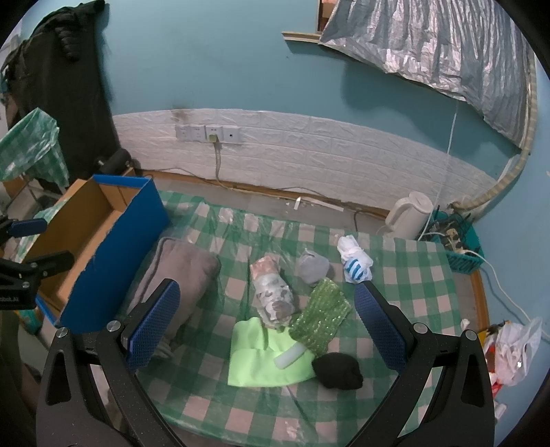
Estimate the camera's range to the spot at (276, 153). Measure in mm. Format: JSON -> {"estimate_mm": 883}
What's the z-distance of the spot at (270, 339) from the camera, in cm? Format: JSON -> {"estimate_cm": 28.4}
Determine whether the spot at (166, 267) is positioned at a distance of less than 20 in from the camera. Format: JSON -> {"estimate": true}
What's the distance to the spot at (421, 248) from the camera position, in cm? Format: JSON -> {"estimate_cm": 36.7}
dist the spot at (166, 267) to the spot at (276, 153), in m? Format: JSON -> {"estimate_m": 0.718}
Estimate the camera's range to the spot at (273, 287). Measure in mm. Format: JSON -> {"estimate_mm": 299}
